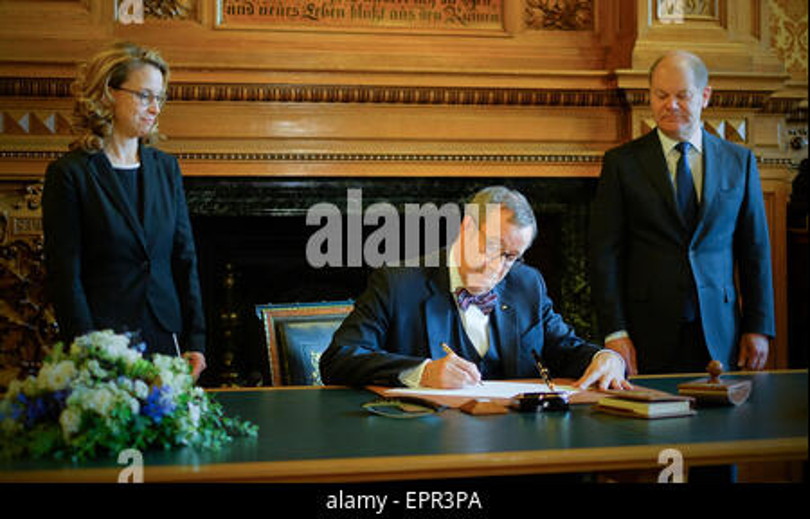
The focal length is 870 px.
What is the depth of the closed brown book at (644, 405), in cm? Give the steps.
Edge pixels: (597, 401), (694, 410)
True size: about 20.8 cm
Size in the image = sqrt((694 - 597)^2 + (410 - 401)^2) = 97 px
Depth = focal length * true size / size in the image = 870 * 20.8 / 97 = 186.6 cm
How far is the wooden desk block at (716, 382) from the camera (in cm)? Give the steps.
Edge pixels: (678, 385), (752, 385)
True size: about 17.1 cm
Size in the image = 752 - 678 = 74 px
Depth = focal length * true size / size in the image = 870 * 17.1 / 74 = 201.0 cm
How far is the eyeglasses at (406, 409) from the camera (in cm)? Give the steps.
Edge pixels: (363, 408), (440, 408)
True size: about 17.0 cm
Size in the image = 440 - 363 = 77 px
Depth = focal length * true size / size in the image = 870 * 17.0 / 77 = 192.1 cm
